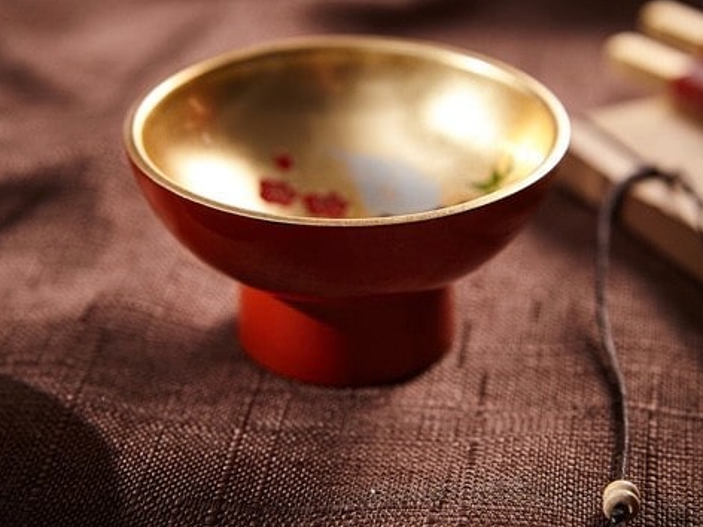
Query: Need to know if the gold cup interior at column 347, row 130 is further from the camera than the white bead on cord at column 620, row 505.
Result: Yes.
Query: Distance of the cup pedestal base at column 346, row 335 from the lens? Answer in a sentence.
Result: The photo places the cup pedestal base at column 346, row 335 at a depth of 0.261 meters.
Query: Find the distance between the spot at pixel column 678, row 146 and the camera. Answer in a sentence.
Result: In camera coordinates, the spot at pixel column 678, row 146 has a depth of 0.316 meters.
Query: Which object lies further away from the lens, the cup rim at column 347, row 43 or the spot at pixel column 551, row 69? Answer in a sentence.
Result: Looking at the cup rim at column 347, row 43 and the spot at pixel column 551, row 69, the one further back is the spot at pixel column 551, row 69.
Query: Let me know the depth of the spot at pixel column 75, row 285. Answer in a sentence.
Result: The camera sees the spot at pixel column 75, row 285 at a depth of 0.290 meters.
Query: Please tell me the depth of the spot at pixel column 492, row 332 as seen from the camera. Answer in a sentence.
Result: From the lens, the spot at pixel column 492, row 332 is about 0.281 meters away.
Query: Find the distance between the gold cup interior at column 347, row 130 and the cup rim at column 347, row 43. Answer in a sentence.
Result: As the crow flies, the gold cup interior at column 347, row 130 to the cup rim at column 347, row 43 is 0.015 meters.
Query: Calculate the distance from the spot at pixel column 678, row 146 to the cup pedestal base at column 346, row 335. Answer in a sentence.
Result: The actual distance between the spot at pixel column 678, row 146 and the cup pedestal base at column 346, row 335 is close to 0.089 meters.
